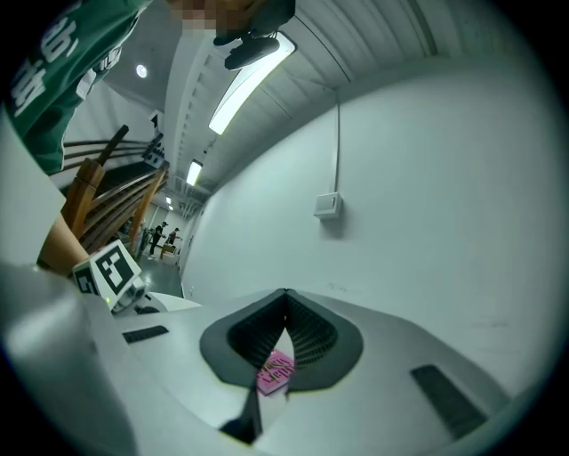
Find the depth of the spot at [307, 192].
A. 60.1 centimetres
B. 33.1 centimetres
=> A. 60.1 centimetres
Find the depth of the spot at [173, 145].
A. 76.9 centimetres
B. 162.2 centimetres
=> B. 162.2 centimetres
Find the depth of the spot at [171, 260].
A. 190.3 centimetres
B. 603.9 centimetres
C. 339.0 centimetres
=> C. 339.0 centimetres
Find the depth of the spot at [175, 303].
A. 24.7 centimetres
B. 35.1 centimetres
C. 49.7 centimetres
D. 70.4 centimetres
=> C. 49.7 centimetres
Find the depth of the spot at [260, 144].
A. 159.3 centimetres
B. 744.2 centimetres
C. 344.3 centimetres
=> A. 159.3 centimetres
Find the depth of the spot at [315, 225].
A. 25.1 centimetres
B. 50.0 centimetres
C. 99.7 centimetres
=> B. 50.0 centimetres
